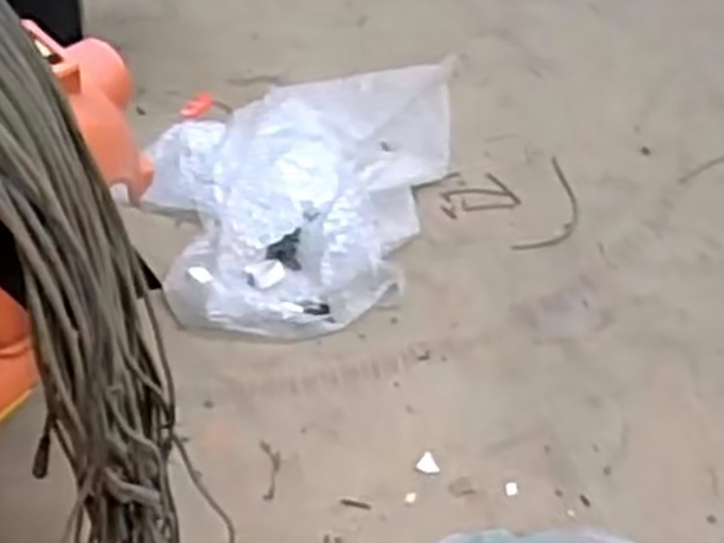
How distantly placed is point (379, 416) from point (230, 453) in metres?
0.15

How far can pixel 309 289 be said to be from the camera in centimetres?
110.4

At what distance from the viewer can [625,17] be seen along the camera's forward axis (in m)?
1.49

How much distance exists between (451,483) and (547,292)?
28.6cm

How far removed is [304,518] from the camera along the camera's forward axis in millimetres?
911

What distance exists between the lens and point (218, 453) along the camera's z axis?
3.153 feet

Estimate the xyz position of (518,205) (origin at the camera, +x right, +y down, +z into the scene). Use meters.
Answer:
(0.187, -0.078, 1.235)

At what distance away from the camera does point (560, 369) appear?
3.486 feet

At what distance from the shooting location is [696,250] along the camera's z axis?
119.3 centimetres

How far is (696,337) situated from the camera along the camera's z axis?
112.6 centimetres

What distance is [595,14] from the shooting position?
4.896ft

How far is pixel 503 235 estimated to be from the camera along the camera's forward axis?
1198mm

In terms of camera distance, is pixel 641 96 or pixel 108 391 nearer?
pixel 108 391

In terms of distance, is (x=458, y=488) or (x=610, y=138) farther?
(x=610, y=138)

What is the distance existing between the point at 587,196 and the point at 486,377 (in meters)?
0.32

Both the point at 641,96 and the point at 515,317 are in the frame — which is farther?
the point at 641,96

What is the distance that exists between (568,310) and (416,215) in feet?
0.70

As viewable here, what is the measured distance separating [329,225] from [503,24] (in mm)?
523

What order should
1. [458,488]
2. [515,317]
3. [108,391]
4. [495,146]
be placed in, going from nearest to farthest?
[108,391], [458,488], [515,317], [495,146]

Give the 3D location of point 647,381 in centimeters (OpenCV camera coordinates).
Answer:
(29.3, 11.3, 105.1)

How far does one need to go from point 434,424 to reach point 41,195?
611 mm

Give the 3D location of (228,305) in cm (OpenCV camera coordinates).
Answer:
(-13.5, 3.5, 103.4)

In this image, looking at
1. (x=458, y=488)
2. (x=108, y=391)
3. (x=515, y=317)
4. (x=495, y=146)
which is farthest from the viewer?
(x=495, y=146)
